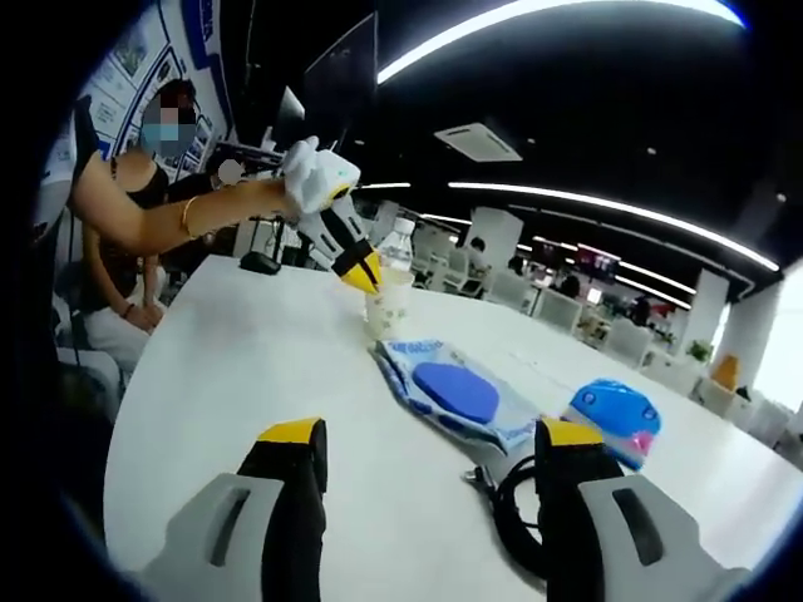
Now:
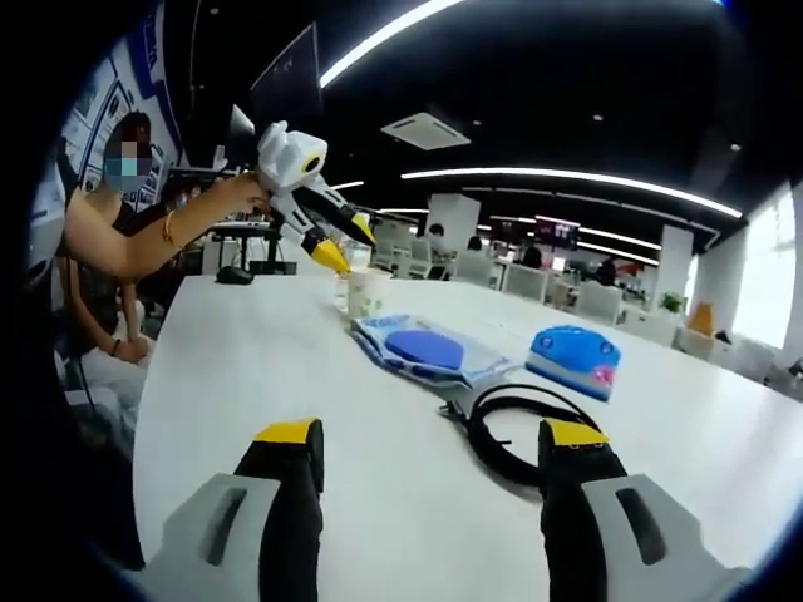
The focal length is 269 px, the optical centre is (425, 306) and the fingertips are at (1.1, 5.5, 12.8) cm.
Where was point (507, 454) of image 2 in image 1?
[531, 540]
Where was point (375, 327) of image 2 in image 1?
[403, 354]
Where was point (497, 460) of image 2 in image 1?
[521, 550]
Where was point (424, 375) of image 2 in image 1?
[453, 427]
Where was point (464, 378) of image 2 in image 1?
[500, 440]
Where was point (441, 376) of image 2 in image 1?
[472, 433]
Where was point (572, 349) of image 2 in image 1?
[614, 410]
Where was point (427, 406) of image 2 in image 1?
[450, 468]
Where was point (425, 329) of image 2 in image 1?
[459, 363]
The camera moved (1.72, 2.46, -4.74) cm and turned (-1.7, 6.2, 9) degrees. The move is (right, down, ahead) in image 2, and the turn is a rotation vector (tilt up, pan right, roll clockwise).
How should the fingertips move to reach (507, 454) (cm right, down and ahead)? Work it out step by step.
In image 1: (531, 540)
Lens distortion: too large to triangulate
Depth by eye ≈ 15.9 cm
Right of the camera ≈ 5.7 cm
Down from the camera ≈ 10.3 cm
Offset = (right, down, depth) - fingertips = (5.7, 10.3, 15.9) - (1.1, 5.5, 12.8) = (4.6, 4.8, 3.1) cm
Would closing now pinch that exact spot? no
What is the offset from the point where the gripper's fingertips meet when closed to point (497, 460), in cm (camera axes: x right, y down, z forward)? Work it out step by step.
In image 1: (521, 550)
Lens distortion: too large to triangulate
Depth by eye ≈ 15.8 cm
Right of the camera ≈ 5.0 cm
Down from the camera ≈ 10.7 cm
Offset = (right, down, depth) - fingertips = (5.0, 10.7, 15.8) - (1.1, 5.5, 12.8) = (3.9, 5.2, 3.0) cm
Would closing now pinch that exact spot? no
